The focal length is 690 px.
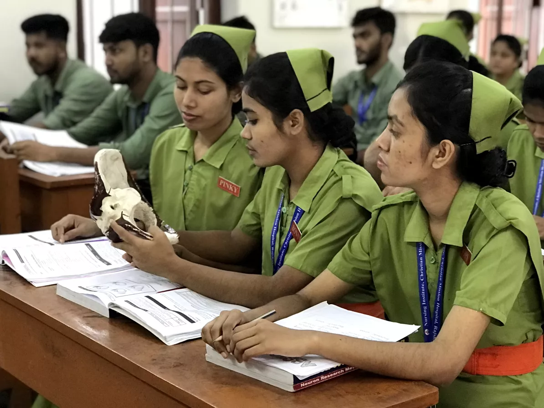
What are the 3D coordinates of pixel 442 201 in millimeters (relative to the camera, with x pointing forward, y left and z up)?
(1355, -336, 5)

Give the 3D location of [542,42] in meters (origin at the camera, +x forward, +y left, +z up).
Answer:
(6.82, -2.69, 1.61)

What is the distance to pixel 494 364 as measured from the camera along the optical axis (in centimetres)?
133

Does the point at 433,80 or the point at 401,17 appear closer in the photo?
the point at 433,80

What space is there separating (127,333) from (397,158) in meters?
0.62

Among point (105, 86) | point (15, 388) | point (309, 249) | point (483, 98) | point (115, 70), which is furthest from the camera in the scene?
point (105, 86)

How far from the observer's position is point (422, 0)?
5.85 meters

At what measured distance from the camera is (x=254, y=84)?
1694mm

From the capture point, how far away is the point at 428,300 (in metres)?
1.37

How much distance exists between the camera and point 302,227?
65.6 inches

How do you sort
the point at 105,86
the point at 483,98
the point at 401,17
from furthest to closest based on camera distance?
the point at 401,17 → the point at 105,86 → the point at 483,98

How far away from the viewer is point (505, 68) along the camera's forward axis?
5824 mm

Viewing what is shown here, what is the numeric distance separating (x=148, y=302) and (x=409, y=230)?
0.56 metres

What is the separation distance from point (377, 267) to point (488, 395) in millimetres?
330

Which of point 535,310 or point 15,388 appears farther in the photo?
point 15,388

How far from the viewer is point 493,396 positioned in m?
1.31

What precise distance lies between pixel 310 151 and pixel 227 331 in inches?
26.4

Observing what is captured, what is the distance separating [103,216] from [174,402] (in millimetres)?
551

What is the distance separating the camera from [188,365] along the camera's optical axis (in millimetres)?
1186

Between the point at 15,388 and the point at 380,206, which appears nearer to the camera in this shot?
the point at 380,206

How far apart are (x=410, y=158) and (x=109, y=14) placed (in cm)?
379

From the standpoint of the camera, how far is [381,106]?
4.34 m

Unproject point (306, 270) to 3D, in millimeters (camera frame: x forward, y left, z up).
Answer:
(1585, -79, -154)
